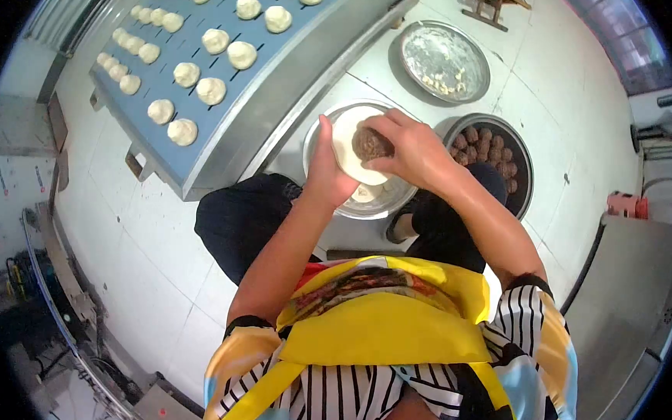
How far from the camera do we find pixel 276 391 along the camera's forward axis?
0.568 ft

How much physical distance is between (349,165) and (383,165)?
0.193 ft

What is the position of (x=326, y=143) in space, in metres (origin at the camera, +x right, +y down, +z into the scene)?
(-0.012, -0.089, 0.306)

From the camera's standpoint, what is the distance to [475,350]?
0.642 ft

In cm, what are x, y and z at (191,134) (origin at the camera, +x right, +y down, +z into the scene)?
(-33.7, -17.6, 45.4)

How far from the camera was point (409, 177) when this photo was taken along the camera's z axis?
27.9cm

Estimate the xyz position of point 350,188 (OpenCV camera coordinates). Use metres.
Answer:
(0.021, -0.032, 0.349)

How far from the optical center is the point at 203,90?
0.42m

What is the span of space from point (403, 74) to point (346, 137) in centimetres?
65.2

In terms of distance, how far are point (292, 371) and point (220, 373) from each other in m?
0.10

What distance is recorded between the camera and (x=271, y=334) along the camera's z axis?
26.0 cm

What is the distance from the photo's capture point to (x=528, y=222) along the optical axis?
2.699 ft

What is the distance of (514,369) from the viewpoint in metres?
0.14

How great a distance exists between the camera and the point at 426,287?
389mm

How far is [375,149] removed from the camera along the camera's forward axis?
31.1 centimetres

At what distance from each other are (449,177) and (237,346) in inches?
12.87

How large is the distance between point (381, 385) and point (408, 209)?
2.134 feet
